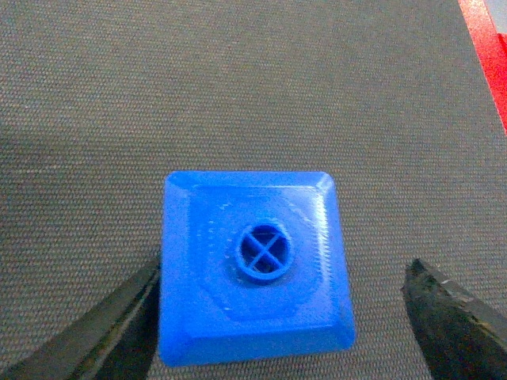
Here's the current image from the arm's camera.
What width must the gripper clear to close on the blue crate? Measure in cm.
~4.2cm

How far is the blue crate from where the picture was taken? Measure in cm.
~7.1cm

